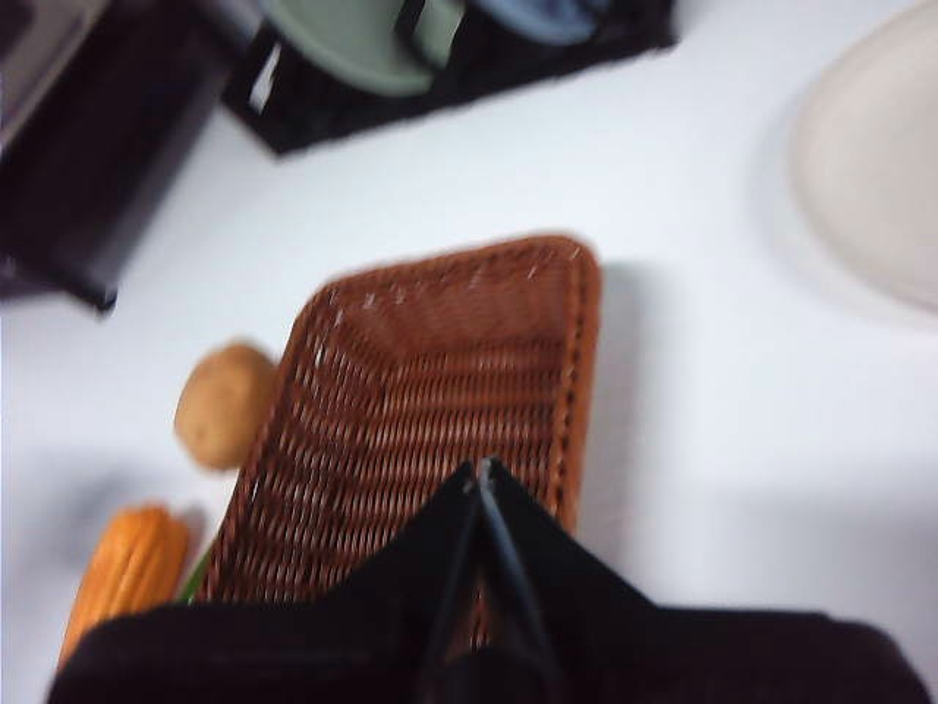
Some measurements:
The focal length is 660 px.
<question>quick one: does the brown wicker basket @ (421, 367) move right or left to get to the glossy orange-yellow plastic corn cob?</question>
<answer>left</answer>
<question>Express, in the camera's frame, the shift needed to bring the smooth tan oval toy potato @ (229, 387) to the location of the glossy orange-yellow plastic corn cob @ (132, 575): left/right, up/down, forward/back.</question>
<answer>left by 4.3 centimeters, down by 10.8 centimeters, back by 3.5 centimeters</answer>
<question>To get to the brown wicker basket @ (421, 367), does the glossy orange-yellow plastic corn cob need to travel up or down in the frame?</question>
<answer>up</answer>
